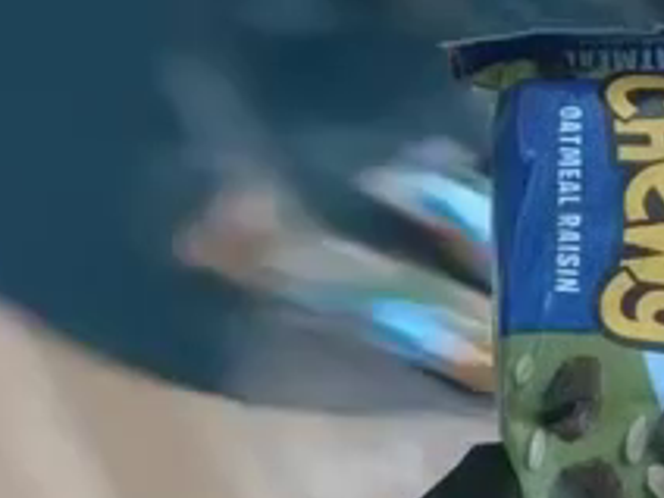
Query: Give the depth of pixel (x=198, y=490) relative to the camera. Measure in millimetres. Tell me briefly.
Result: It's roughly 307 millimeters from the lens.
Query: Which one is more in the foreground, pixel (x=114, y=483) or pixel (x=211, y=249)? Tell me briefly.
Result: I'd say pixel (x=114, y=483).
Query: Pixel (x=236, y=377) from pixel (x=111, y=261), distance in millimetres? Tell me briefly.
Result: Estimated: 55 millimeters.
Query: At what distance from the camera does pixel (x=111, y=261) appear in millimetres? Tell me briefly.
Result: It's about 343 millimeters away.
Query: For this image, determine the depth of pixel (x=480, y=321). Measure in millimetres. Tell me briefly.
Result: Around 346 millimeters.
